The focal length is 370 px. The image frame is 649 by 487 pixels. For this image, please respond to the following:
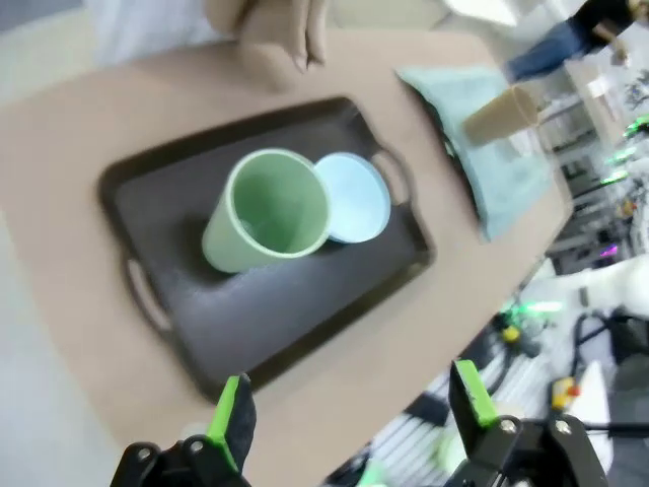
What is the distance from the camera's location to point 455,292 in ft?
1.940

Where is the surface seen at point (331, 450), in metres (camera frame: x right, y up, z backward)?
(0.001, -0.241, -0.432)

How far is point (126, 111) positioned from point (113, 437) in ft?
1.201

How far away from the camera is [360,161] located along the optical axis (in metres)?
0.457

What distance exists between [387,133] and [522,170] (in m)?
0.397

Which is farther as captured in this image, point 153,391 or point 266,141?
point 266,141

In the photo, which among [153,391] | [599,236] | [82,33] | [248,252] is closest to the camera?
[248,252]

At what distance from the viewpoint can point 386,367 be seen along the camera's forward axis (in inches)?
19.53

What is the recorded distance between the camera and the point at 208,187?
0.406 m

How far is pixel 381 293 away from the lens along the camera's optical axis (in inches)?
19.34

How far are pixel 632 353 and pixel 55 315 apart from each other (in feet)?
9.105

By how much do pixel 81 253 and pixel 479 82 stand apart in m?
0.848

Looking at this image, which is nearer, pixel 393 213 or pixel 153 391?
pixel 153 391

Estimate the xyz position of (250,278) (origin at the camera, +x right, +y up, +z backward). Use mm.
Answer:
(-92, -17, -416)

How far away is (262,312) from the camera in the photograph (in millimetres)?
416

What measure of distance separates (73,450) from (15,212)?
0.257m

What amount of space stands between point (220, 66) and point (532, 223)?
0.740 m

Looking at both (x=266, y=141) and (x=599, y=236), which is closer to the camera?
(x=266, y=141)

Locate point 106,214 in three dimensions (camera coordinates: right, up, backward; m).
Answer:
(-0.233, 0.051, -0.333)

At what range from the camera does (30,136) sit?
0.296 m

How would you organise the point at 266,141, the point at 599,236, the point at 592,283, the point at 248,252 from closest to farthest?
the point at 248,252 → the point at 266,141 → the point at 592,283 → the point at 599,236

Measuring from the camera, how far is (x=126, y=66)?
0.364 metres

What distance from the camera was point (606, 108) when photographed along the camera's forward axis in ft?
5.442
